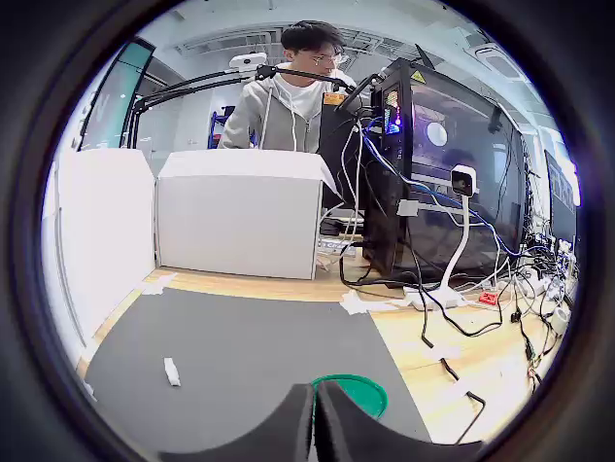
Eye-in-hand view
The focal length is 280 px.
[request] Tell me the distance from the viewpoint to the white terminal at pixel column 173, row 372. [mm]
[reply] 203
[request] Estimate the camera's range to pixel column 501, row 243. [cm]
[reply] 48.7
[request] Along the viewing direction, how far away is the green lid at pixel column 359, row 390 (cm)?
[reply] 23.0
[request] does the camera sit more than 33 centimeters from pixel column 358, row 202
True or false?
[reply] True
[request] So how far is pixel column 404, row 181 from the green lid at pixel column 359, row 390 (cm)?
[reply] 36.2
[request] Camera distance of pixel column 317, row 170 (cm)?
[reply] 50.4
